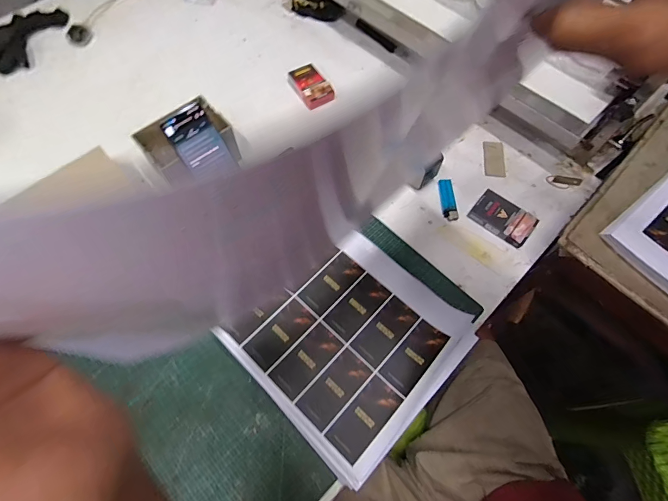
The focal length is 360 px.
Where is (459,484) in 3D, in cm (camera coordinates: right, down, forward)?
(19.0, 35.5, 54.6)

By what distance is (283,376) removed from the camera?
46.2 centimetres

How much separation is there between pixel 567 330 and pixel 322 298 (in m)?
0.958

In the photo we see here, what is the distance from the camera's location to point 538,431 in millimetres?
596

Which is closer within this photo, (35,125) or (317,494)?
(317,494)

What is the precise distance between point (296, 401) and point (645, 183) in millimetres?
622

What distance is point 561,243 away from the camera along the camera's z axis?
52.3cm

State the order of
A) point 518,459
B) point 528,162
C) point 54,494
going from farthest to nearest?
point 528,162
point 518,459
point 54,494

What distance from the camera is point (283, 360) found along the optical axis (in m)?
0.469

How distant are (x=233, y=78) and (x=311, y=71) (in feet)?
0.581

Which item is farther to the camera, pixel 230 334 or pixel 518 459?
pixel 518 459

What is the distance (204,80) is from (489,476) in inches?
36.73

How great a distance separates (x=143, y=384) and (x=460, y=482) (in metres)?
0.494

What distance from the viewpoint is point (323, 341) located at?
48.4 cm

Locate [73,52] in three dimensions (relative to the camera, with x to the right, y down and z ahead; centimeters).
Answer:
(-59.2, -44.8, 81.6)

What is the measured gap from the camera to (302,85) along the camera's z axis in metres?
0.744

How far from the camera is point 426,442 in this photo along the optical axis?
24.18 inches

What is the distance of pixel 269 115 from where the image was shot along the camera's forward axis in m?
0.738

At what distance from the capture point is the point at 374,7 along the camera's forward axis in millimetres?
732

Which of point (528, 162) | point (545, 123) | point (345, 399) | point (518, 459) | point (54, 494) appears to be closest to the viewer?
point (54, 494)

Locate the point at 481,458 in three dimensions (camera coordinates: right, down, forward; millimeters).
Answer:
(230, 323, 559)

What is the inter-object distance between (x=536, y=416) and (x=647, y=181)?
1.390 ft
